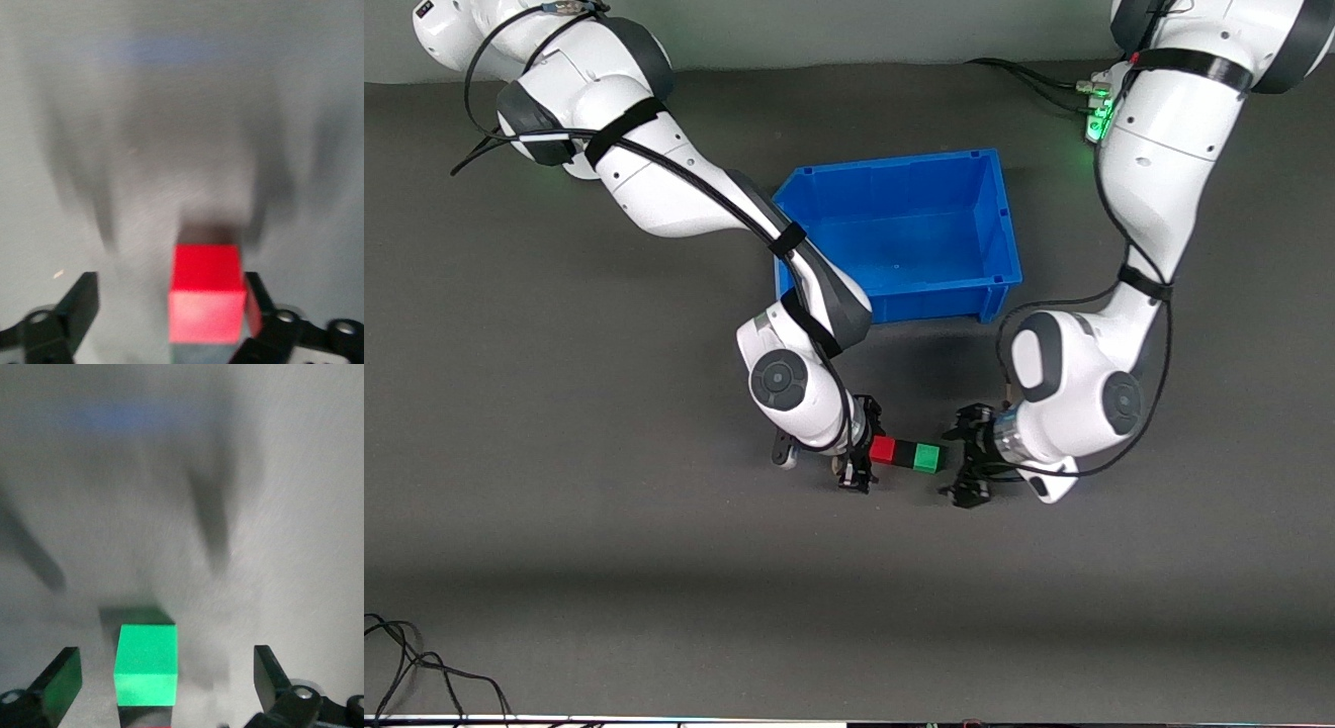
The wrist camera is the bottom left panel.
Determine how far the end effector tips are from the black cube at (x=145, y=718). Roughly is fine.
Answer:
Distance is 5 cm.
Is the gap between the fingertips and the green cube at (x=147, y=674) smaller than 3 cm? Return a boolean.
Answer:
true
